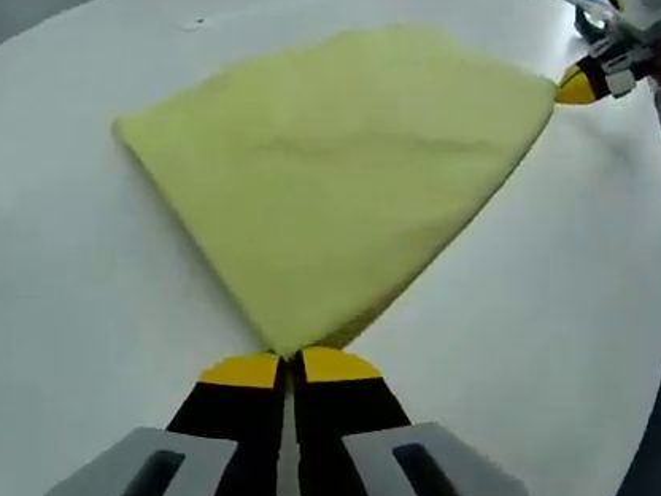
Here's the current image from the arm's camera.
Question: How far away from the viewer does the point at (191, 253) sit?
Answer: 15.0 cm.

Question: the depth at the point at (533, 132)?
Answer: It's roughly 22.7 cm from the lens.

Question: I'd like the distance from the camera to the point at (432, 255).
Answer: It's roughly 15.7 cm from the lens.

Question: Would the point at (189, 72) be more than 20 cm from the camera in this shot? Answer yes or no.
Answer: yes

